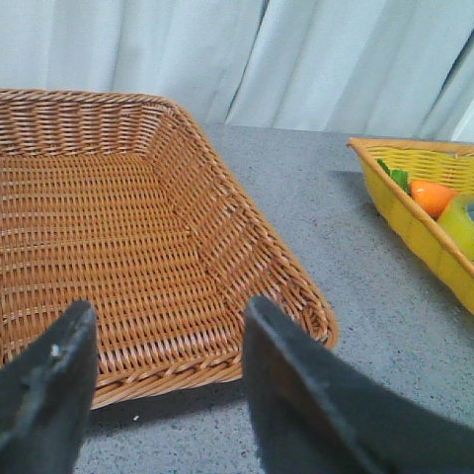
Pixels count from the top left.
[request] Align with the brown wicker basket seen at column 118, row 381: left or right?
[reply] Left.
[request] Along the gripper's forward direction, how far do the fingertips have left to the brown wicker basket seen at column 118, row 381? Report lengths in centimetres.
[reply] 11 cm.
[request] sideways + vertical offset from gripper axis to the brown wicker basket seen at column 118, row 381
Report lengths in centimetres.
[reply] 2 cm to the left; 10 cm down.
